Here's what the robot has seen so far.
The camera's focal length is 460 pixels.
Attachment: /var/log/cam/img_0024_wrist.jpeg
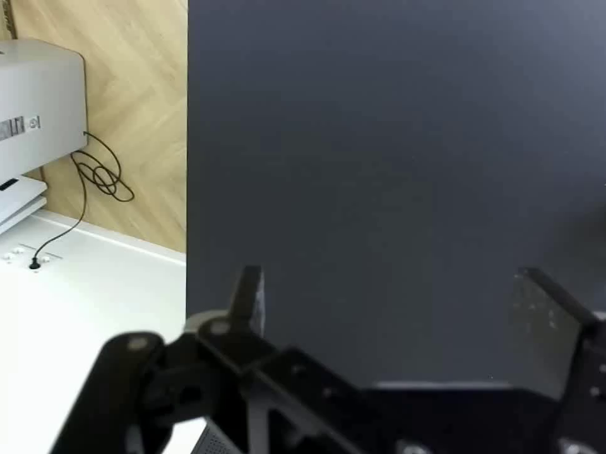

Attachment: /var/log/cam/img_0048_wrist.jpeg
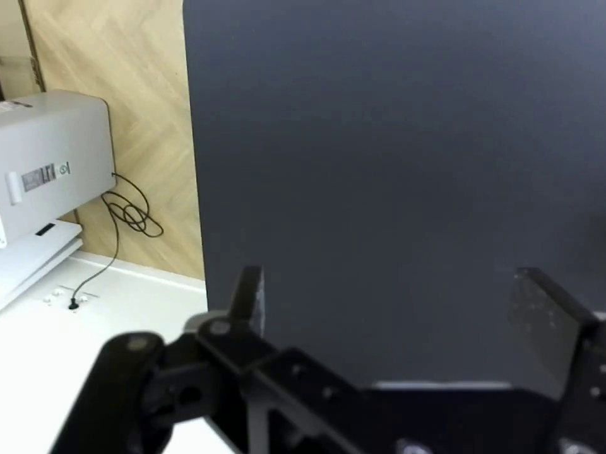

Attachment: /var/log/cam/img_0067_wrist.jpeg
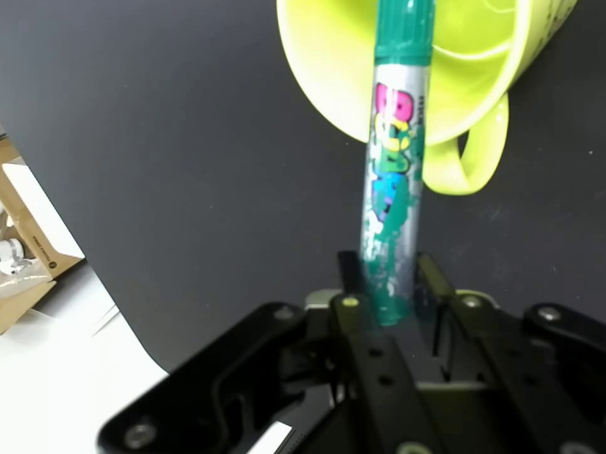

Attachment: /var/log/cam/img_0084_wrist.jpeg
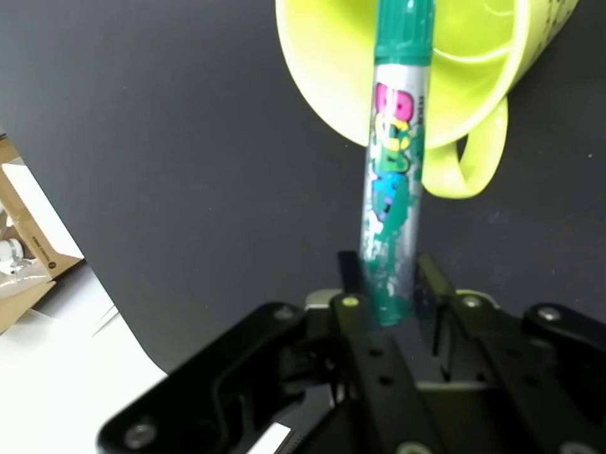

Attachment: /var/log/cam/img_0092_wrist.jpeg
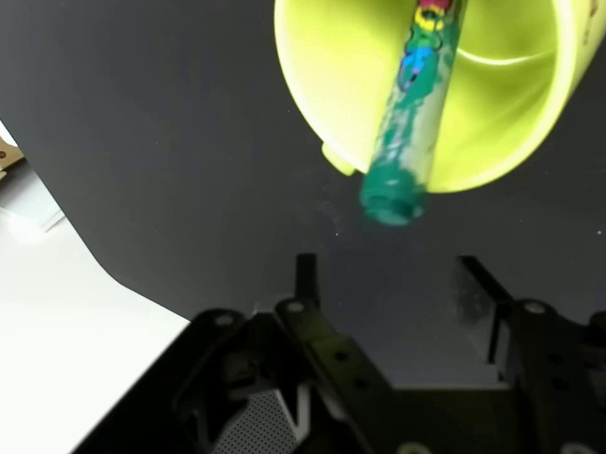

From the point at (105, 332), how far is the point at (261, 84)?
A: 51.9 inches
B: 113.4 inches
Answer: A
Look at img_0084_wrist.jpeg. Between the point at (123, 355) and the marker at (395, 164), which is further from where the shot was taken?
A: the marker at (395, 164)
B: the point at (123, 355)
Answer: B
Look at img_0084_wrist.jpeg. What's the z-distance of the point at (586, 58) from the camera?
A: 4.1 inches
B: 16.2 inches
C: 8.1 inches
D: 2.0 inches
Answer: C
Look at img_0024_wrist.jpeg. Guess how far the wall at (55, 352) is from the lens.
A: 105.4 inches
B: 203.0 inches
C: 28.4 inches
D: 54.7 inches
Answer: D
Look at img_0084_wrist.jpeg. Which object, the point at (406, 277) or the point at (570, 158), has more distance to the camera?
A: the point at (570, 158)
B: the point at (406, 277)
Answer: A
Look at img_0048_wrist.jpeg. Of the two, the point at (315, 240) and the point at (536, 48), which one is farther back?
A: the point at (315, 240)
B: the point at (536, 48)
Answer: A
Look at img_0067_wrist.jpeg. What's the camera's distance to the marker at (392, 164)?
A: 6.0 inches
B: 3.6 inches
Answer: A
